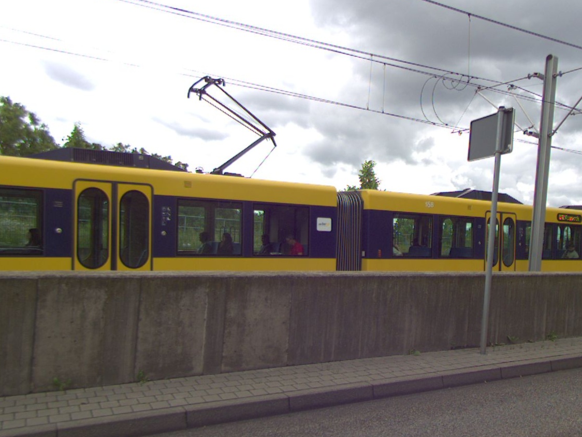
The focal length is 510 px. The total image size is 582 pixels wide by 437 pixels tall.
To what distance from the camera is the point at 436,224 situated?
56.9 feet

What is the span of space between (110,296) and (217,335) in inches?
45.8

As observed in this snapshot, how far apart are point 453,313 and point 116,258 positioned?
643 cm

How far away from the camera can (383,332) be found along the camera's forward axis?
6555 millimetres

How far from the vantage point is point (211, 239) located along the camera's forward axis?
10951 millimetres

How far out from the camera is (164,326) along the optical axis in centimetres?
524

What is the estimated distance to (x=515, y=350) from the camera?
22.8ft

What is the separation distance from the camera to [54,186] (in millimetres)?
9611

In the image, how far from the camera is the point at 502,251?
1899 cm

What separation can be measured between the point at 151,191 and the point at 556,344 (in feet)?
25.6

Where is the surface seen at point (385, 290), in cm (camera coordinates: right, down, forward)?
(123, 90, 655)

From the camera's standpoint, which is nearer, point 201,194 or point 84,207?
point 201,194

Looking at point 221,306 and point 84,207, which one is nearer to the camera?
point 221,306

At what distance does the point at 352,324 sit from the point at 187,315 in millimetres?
2111

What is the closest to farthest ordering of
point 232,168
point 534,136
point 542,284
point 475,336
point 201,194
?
point 475,336 < point 542,284 < point 201,194 < point 232,168 < point 534,136

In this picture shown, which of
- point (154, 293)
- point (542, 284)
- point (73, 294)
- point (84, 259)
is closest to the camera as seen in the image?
point (73, 294)

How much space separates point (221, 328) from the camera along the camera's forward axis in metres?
5.50

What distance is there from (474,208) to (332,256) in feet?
17.1

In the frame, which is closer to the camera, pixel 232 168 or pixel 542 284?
pixel 542 284

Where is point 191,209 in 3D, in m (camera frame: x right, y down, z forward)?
(-2.07, -0.17, 10.79)

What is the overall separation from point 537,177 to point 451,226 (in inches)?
125

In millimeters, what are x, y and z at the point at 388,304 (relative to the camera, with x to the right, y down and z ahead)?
(1276, 1078, 6553)

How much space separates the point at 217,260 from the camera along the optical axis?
36.2ft
